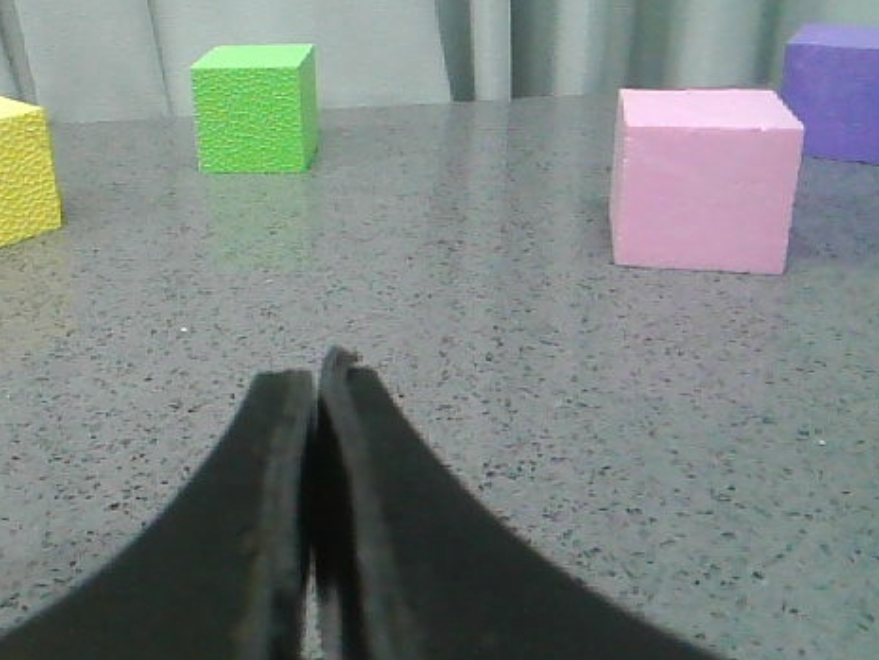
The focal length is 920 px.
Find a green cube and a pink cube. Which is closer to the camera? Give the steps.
Green cube: at (256, 91), depth ~ 50.0 cm
Pink cube: at (704, 176), depth ~ 35.7 cm
Compare the depths: 35.7 < 50.0
Closer: pink cube
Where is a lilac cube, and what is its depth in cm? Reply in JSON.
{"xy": [847, 76], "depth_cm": 47.0}
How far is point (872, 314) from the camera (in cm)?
32.9
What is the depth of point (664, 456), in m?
0.261
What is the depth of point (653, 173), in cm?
36.2
